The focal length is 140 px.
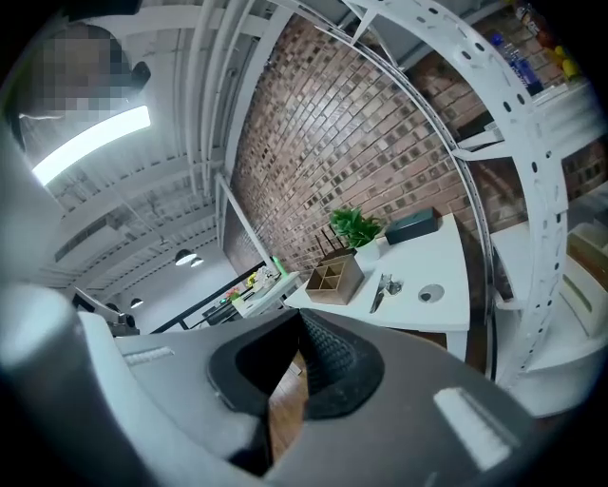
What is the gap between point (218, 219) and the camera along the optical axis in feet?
10.961

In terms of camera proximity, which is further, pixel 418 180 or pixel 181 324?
pixel 181 324

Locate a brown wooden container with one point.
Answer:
(334,276)

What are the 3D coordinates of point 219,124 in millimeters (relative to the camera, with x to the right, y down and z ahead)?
(-1151, -1628, 1530)

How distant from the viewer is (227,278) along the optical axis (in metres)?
4.686

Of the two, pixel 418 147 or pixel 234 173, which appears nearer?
pixel 418 147

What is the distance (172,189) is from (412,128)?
323.9 cm

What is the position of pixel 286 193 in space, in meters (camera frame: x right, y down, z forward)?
(-0.140, -0.420, 1.262)

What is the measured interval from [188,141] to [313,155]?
55.59 inches

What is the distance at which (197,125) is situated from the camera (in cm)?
125.1

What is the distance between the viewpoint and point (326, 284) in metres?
0.541

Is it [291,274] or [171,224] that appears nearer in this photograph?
[291,274]

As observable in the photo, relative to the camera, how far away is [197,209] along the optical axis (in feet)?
9.965

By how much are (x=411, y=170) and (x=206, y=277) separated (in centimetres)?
557.6

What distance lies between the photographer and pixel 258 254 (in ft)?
8.433

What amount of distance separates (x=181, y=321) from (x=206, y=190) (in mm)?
2055

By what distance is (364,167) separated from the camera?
0.704m

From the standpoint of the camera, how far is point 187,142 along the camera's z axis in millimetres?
1127
